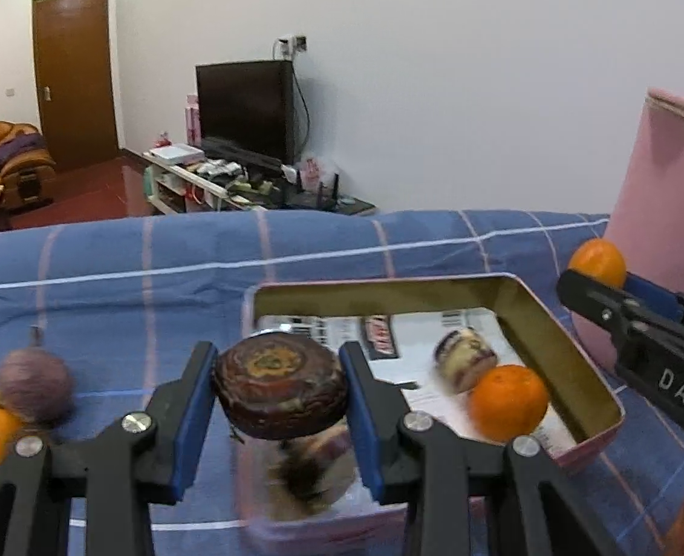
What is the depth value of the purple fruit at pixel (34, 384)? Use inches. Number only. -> 5.6
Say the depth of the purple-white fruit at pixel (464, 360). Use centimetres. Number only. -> 21.3
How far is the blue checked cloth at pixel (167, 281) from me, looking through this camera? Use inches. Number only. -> 9.5
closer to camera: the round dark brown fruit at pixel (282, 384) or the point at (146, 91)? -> round dark brown fruit at pixel (282, 384)
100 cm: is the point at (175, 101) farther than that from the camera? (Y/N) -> Y
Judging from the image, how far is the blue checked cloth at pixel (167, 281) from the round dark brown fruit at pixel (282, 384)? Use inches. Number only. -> 7.1
